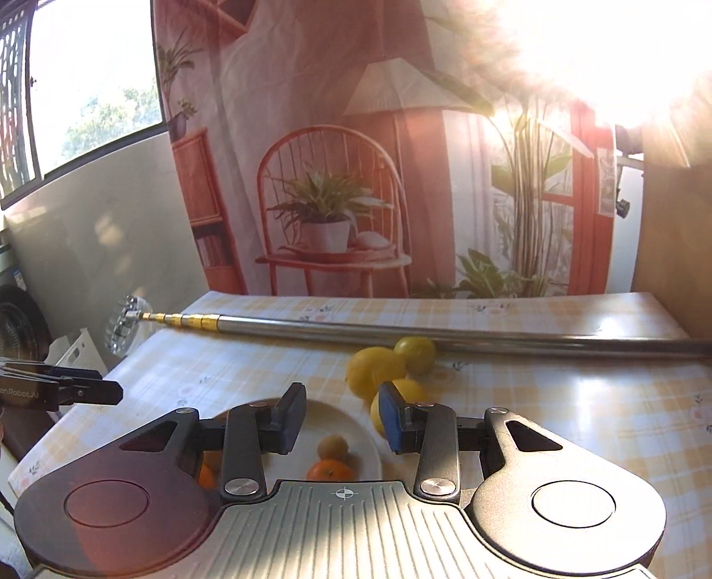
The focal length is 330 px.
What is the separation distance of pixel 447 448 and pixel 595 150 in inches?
28.94

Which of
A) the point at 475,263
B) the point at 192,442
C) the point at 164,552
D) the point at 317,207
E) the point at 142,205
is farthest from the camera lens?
the point at 142,205

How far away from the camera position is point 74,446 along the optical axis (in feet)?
1.014

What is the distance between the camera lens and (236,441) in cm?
7.7

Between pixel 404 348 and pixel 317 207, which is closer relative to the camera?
pixel 404 348

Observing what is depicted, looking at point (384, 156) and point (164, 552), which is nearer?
point (164, 552)

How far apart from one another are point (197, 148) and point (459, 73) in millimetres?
762

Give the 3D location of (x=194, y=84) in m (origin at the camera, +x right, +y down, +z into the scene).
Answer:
(-0.440, -0.679, 0.752)

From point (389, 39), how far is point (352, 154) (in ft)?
0.972

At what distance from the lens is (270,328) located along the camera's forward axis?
476mm

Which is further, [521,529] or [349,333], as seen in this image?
[349,333]

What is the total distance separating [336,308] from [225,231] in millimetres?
609

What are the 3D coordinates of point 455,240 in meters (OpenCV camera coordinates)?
(0.263, -0.164, 0.729)

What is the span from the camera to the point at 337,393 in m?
0.363

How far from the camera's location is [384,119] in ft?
2.105

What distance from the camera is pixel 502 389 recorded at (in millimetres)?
315

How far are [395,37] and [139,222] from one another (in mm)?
1141

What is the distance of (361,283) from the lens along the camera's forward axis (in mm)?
880

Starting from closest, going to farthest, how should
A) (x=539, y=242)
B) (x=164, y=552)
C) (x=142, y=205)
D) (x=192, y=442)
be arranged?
1. (x=164, y=552)
2. (x=192, y=442)
3. (x=539, y=242)
4. (x=142, y=205)

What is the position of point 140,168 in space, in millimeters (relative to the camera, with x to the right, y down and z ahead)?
(-795, -567, 1054)

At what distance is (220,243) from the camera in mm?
1006

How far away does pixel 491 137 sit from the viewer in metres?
0.571

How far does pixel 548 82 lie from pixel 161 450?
77.5 centimetres
